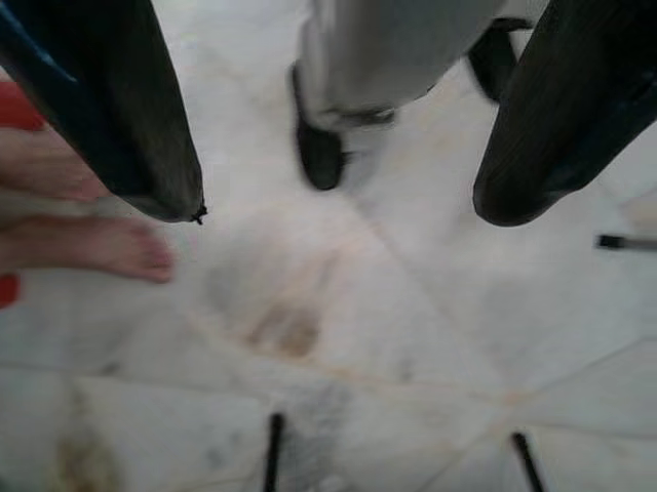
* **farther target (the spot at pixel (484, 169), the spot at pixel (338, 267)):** the spot at pixel (338, 267)
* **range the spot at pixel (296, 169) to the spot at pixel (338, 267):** 16.4 centimeters
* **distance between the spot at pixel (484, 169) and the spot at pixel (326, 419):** 64.9 centimeters
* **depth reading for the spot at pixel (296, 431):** 67.1 centimeters
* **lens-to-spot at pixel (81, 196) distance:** 59.7 centimeters
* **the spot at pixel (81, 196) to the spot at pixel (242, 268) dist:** 25.5 centimeters
